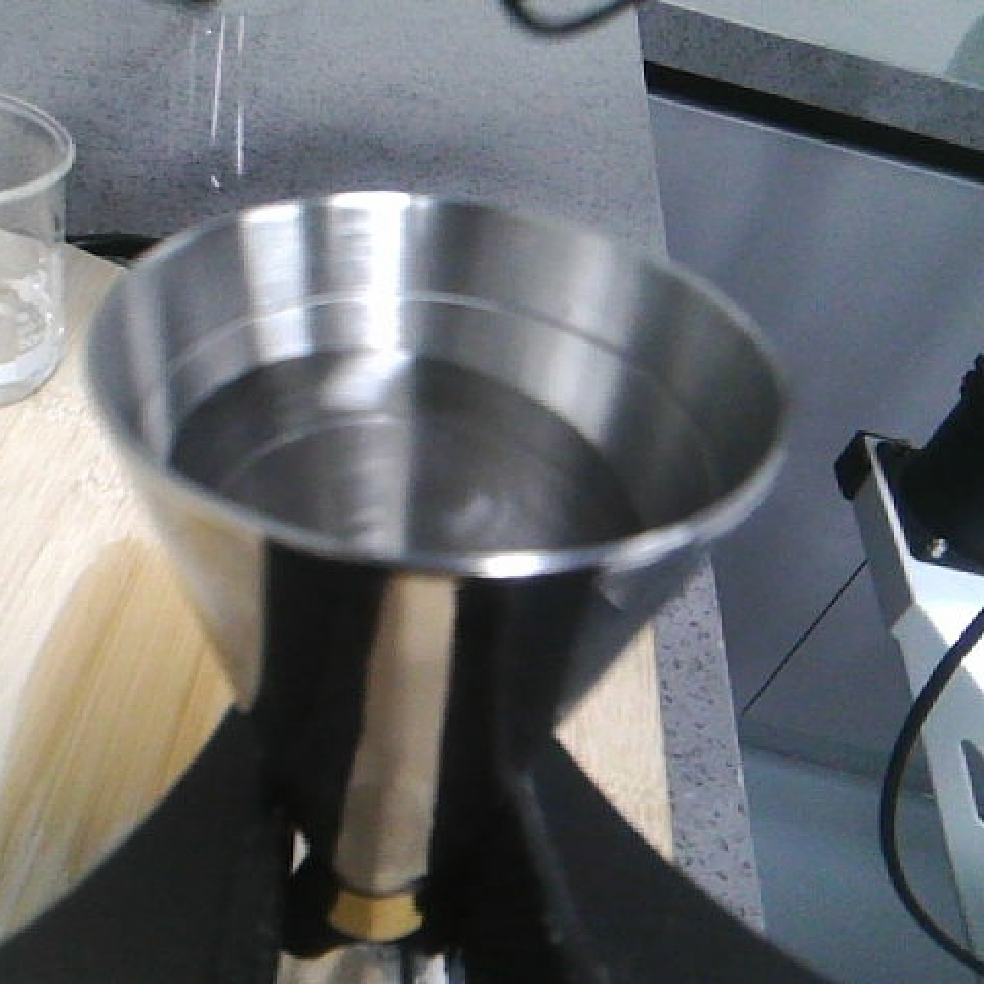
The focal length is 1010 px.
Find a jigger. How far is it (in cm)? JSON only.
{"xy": [435, 439], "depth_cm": 10.8}
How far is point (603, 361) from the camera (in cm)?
9.9
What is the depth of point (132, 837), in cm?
7.4
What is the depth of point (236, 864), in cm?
7.3
